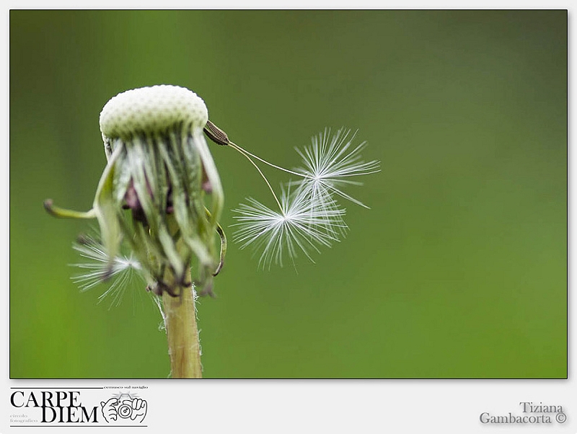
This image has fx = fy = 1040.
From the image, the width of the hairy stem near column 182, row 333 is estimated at 3 millimeters.
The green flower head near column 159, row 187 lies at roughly 114 millimeters from the camera.
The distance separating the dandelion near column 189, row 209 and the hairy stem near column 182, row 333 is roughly 15 millimeters.
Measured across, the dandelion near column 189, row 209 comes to 36 millimeters.
